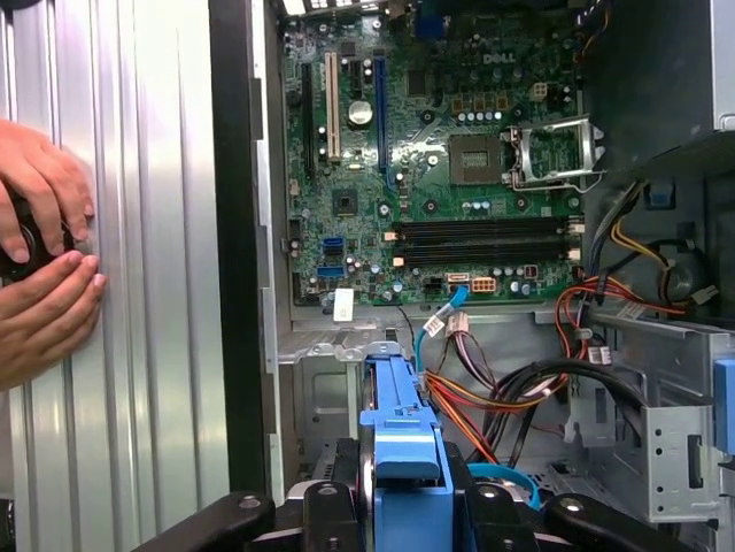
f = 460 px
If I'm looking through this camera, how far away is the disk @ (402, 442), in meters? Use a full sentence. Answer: Relative to the camera, the disk @ (402, 442) sits at a depth of 0.126 meters.
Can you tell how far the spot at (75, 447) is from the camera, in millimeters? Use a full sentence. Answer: The spot at (75, 447) has a depth from the camera of 417 millimeters.
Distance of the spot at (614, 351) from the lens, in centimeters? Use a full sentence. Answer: The spot at (614, 351) lies at roughly 33.0 centimeters from the camera.
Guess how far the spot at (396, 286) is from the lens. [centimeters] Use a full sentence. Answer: The camera is separated from the spot at (396, 286) by 37.6 centimeters.
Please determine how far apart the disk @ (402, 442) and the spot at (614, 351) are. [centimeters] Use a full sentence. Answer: The disk @ (402, 442) and the spot at (614, 351) are 26.6 centimeters apart.
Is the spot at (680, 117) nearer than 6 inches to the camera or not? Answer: no
